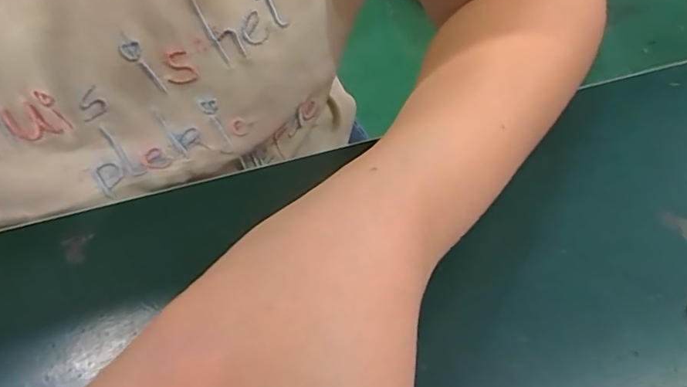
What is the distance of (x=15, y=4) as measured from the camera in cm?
17.6

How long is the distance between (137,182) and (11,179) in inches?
2.06

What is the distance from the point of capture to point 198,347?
100 millimetres

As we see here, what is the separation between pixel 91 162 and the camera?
0.243m

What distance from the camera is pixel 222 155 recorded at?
0.267 metres

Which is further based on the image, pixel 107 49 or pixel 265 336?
pixel 107 49

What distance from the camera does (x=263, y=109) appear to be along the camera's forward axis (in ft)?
0.819

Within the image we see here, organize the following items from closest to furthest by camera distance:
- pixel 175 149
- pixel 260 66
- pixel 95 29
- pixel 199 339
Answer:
pixel 199 339 < pixel 95 29 < pixel 260 66 < pixel 175 149

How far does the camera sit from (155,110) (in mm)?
234

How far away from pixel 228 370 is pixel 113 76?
0.531 feet

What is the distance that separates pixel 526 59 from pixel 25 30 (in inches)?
7.34

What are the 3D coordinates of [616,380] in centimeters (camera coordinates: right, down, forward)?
(11.8, 8.1, 19.6)

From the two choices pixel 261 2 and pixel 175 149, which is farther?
pixel 175 149

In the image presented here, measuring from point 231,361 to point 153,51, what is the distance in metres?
0.156

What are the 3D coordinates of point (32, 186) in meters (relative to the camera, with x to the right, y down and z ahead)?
(-0.138, -0.002, 0.234)

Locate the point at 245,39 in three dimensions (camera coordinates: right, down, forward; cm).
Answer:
(-4.0, -6.6, 21.7)

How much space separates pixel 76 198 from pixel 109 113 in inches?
1.99

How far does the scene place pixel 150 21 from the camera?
0.205 metres

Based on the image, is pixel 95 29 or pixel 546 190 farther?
pixel 546 190

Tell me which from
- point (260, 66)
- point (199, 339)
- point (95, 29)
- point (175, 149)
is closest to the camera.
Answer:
point (199, 339)

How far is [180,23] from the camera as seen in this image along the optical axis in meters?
0.206

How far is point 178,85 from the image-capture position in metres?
0.226
